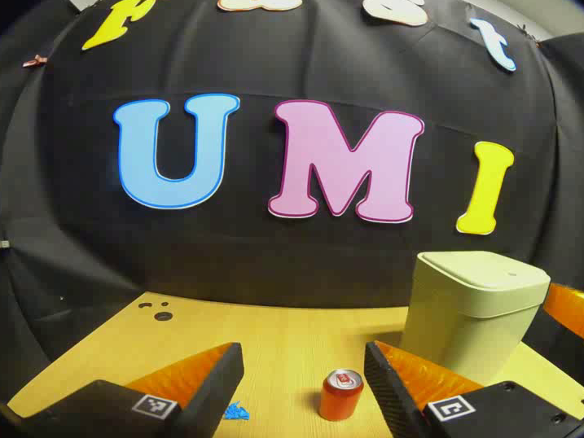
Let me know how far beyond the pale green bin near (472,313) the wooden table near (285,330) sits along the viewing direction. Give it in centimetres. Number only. 34.6
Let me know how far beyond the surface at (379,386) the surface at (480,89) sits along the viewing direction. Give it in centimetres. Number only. 35.5
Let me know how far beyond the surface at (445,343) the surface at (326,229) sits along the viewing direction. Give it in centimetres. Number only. 33.9
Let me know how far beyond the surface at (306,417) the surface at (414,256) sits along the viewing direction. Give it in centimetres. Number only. 30.7
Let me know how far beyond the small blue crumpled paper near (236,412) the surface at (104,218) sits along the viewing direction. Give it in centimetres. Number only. 29.1
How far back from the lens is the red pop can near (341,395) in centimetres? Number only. 28.0
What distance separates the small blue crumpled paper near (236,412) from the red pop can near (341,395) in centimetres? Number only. 18.2
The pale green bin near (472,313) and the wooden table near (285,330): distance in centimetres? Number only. 46.1
